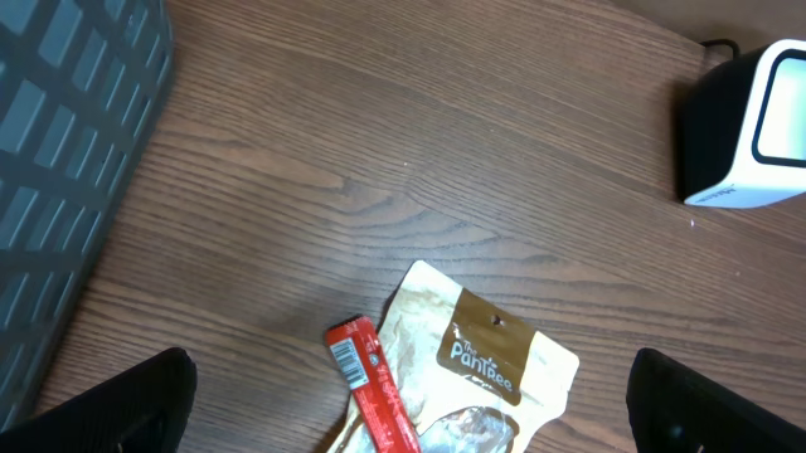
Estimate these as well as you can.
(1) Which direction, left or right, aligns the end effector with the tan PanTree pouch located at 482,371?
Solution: Right!
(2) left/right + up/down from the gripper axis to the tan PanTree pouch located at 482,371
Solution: It's 2.2 inches right and 5.7 inches down in the gripper's frame.
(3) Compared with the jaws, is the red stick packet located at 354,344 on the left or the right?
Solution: left
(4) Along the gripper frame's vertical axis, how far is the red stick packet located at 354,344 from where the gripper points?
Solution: The up/down offset of the red stick packet located at 354,344 from the tool axis, in the tool frame, is 4.9 inches down.
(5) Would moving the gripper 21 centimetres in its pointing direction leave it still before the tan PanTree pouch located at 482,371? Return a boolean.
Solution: false
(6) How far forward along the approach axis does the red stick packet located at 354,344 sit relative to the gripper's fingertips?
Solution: 5.8 inches more.
